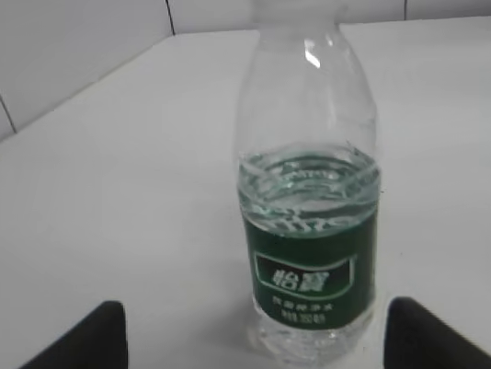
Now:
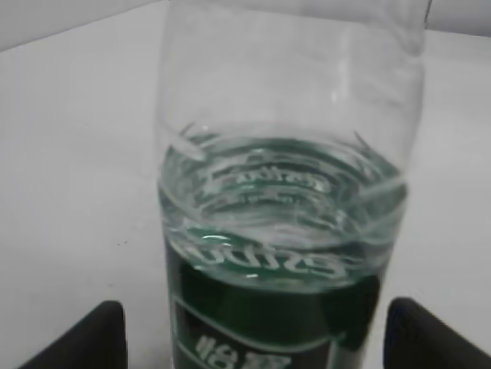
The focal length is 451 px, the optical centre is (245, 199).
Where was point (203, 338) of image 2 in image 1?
[277, 271]
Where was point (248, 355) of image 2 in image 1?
[304, 275]
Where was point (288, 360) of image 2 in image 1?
[327, 274]
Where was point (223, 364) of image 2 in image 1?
[290, 284]
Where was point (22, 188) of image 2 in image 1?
[107, 210]
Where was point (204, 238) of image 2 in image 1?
[268, 214]
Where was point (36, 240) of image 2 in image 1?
[132, 245]
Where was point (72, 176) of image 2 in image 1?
[140, 195]
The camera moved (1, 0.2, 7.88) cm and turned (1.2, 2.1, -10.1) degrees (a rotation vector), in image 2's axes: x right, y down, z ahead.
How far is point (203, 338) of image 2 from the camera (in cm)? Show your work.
Match in image 1: (277, 271)
Lens distortion: small
Without the rotation = (277, 271) rotated by (-1.2, -2.1, 10.1) degrees = (247, 284)
Shift in y = 284 − 338 = -54 px
Pixels from centre = 284 − 199 = 85 px
Depth = (focal length × move down − pixels from centre × move ahead) ÷ shift = (451 × 0.2 − 85 × 7.88) ÷ (-54) = (90.2 − 669.8) ÷ (-54) = -579.6 ÷ (-54) = 10.7 cm
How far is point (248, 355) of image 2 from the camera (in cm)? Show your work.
Match in image 1: (304, 275)
Lens distortion: small
Without the rotation = (304, 275) rotated by (-1.2, -2.1, 10.1) degrees = (272, 292)
Shift in y = 292 − 355 = -63 px
Pixels from centre = 292 − 199 = 93 px
Depth = (focal length × move down − pixels from centre × move ahead) ÷ shift = (451 × 0.2 − 93 × 7.88) ÷ (-63) = (90.2 − 732.84) ÷ (-63) = -642.64 ÷ (-63) = 10.2 cm
